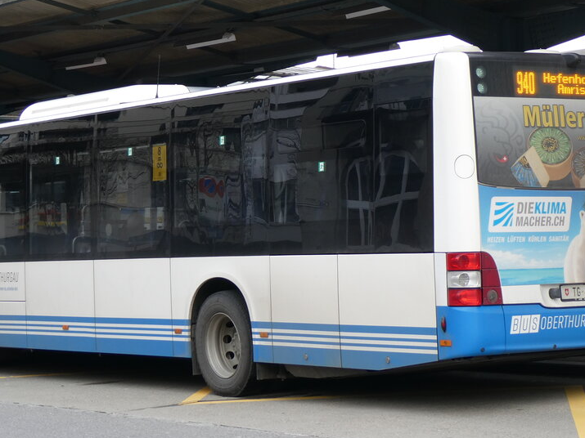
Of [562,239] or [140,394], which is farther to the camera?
[140,394]

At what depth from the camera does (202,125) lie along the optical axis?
11836 mm

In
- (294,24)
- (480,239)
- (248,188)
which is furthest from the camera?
(294,24)

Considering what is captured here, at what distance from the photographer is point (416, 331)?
971cm

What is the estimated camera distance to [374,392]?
11796 mm

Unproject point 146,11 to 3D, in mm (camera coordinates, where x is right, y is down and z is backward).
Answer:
(-2036, -2911, -16722)

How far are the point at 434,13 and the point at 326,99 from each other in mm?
5519

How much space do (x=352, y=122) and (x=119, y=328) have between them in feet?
13.1

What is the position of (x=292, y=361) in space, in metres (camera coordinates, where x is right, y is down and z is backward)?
(0.00, 1.29, -10.91)

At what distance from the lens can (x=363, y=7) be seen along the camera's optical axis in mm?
16504

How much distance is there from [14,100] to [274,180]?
14.7 metres

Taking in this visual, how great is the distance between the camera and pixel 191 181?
1193 cm

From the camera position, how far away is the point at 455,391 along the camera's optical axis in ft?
37.8

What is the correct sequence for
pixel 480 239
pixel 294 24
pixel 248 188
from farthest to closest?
pixel 294 24
pixel 248 188
pixel 480 239

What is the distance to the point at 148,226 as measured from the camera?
12457 millimetres

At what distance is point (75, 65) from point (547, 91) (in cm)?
1210

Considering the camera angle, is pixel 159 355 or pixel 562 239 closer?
pixel 562 239

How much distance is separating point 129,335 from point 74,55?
860cm

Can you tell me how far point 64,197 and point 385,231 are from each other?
16.2 ft

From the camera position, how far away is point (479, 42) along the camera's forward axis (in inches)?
650

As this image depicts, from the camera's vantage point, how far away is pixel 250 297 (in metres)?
11.3

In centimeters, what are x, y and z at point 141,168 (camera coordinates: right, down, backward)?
(-157, -53, -1255)
